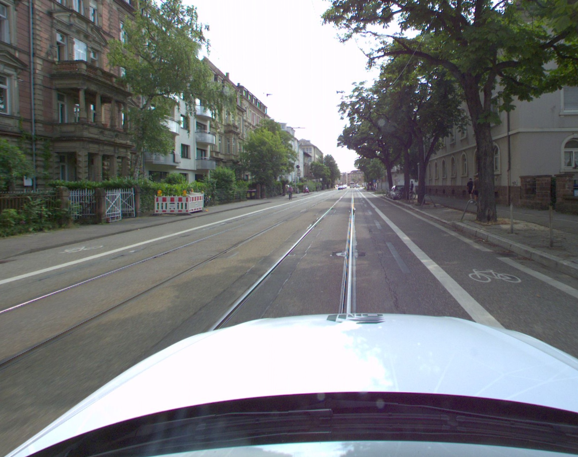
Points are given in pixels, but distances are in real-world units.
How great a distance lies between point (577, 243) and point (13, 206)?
1799 centimetres

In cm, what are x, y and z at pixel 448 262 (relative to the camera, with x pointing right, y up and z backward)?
(318, -69, -649)

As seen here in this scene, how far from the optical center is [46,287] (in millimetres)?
6433

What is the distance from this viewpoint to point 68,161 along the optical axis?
2300 centimetres

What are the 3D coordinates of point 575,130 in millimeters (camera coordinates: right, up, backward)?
(14892, 4903, -15013)

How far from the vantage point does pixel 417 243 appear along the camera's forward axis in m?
8.72

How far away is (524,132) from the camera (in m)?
15.7

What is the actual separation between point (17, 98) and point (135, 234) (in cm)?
1252

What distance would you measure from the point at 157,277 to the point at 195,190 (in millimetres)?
20056

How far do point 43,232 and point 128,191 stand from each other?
19.3 ft

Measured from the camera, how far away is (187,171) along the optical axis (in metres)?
37.2

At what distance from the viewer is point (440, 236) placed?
9.62m

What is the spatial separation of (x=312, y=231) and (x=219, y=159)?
35.1m

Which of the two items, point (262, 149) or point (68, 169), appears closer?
point (68, 169)

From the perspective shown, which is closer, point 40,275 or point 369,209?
point 40,275

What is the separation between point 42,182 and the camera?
21.3 metres

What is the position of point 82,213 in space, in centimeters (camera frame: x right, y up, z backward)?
(-875, 78, -1692)

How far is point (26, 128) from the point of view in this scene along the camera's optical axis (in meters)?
20.4

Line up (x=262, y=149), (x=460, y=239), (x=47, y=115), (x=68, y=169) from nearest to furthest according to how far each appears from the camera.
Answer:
1. (x=460, y=239)
2. (x=47, y=115)
3. (x=68, y=169)
4. (x=262, y=149)

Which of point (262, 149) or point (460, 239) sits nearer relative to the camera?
point (460, 239)

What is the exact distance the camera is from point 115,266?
7.91 meters

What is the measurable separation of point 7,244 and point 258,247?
751 centimetres

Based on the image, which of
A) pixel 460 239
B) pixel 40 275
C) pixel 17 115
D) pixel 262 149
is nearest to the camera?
pixel 40 275
